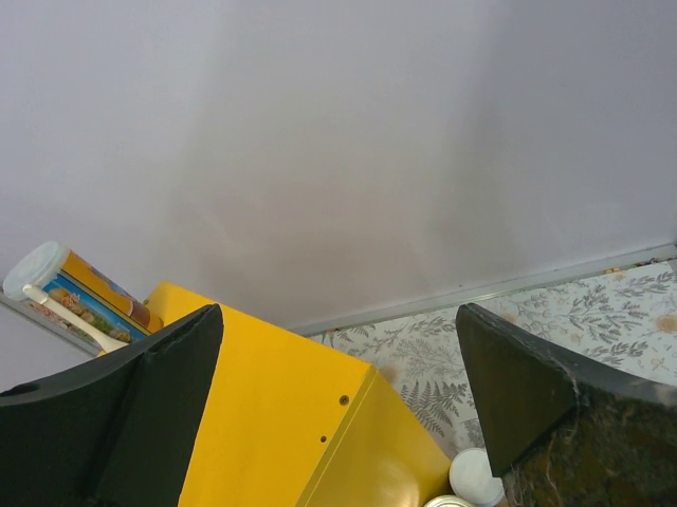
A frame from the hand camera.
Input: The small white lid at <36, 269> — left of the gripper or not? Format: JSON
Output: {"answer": true}
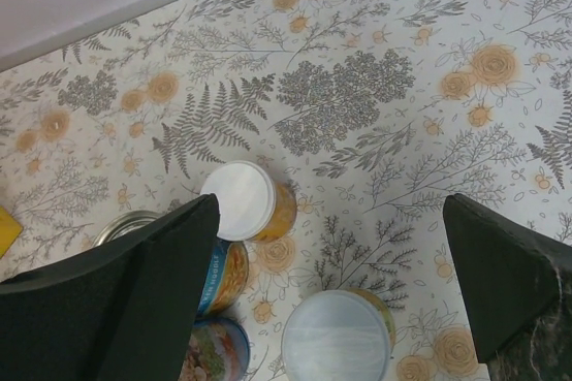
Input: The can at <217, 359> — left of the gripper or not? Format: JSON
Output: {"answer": true}
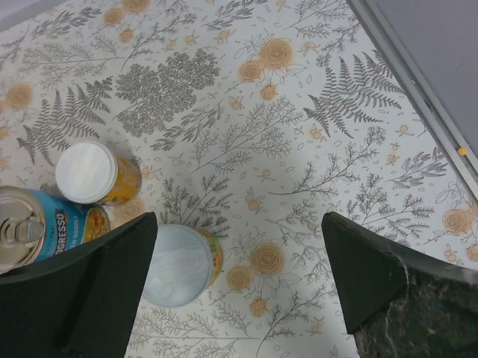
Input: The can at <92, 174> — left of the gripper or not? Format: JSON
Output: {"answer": true}
